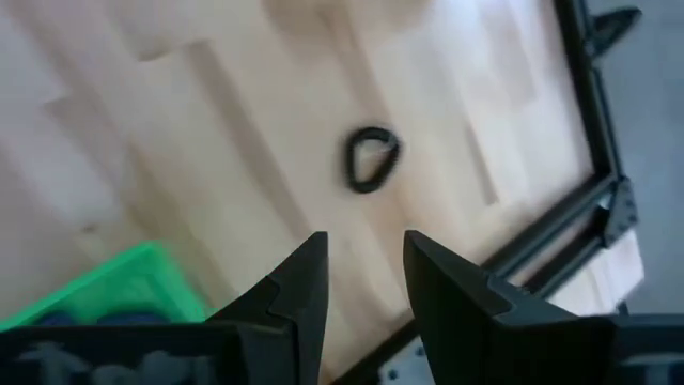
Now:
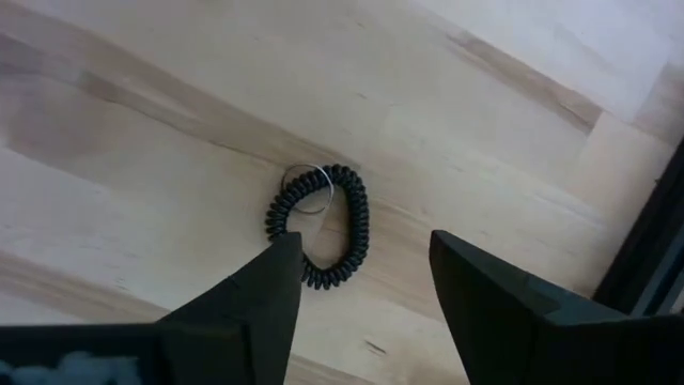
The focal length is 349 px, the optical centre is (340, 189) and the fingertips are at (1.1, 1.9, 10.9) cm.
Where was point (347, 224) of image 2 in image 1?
[386, 159]
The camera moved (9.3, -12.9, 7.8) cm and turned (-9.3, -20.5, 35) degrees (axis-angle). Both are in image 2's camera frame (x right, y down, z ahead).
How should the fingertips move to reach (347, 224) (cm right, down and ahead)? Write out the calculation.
Same point in image 1: (386, 159)
Lens distortion: small
With the camera's turn undone = (386, 159) rotated by (9.3, 20.5, -35) degrees = (472, 32)
Shift in y = 32 − 224 = -192 px
Pixels from centre = 32 − 189 = -157 px
Depth = (focal length × move down − pixels from centre × move ahead) ÷ shift = (349 × (-12.9) − (-157) × 7.8) ÷ (-192) = (-4502.1 − (-1224.6)) ÷ (-192) = -3277.5 ÷ (-192) = 17.1 cm
Right of the camera = (x − centre x) × depth ÷ focal length = (347 − 340) × 17.1 ÷ 349 = 0.3 cm
Down from the camera = (y − centre y) × depth ÷ focal length = (224 − 189) × 17.1 ÷ 349 = 1.7 cm
Offset = (right, down, depth) − fingertips = (0.3, 1.7, 17.1) − (1.1, 1.9, 10.9) = (-0.8, -0.2, 6.2) cm
Between the fingers? no
